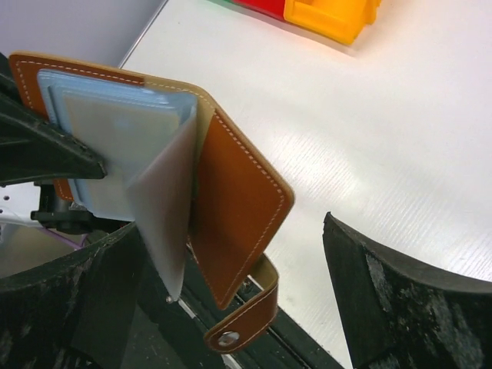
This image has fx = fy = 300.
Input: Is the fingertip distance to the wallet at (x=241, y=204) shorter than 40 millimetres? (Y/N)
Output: Y.
